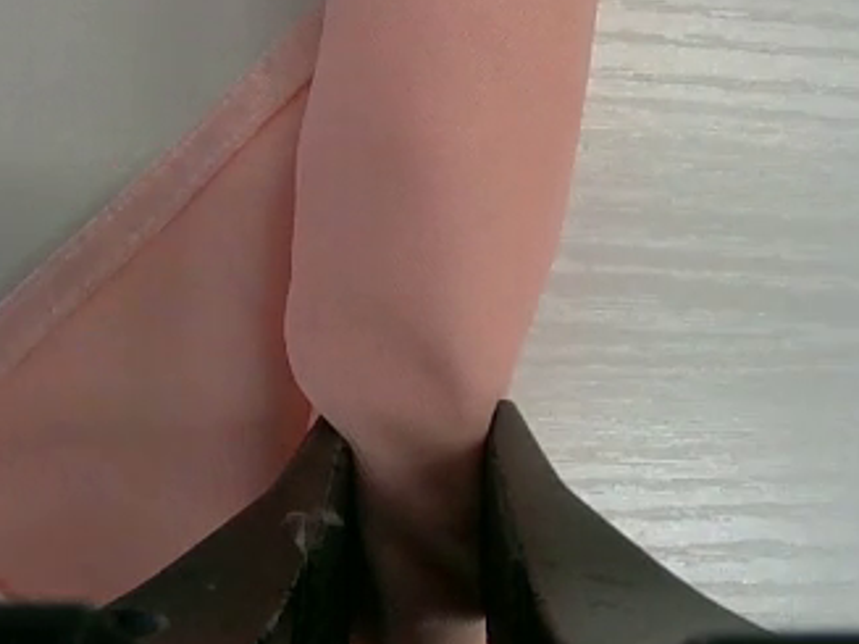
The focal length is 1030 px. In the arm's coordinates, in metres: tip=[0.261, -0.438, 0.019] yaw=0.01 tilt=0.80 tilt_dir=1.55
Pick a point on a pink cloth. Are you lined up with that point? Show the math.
Pink cloth: pixel (334, 253)
Going straight down, the gripper lands at: (415, 427)
Gap right in the image ≈ -0.011 m
Gap up in the image ≈ 0.025 m
Image right, in the arm's axes = (cos(yaw), sin(yaw)) = (cos(0.01), sin(0.01)) = (1.000, 0.010)
Image up, in the arm's axes = (-sin(yaw), cos(yaw)) = (-0.010, 1.000)
Move = gap right × image right + gap up × image up = -0.011 × (1.000, 0.010) + 0.025 × (-0.010, 1.000) = (-0.011, 0.025) m
New position = tip + move = (0.261, -0.438) + (-0.011, 0.025) = (0.250, -0.413) m
Distance to move = √((-0.011)² + 0.025²) = 0.027 m
Lined up (within 0.02 m)? 0.027 ≥ 0.02, so no
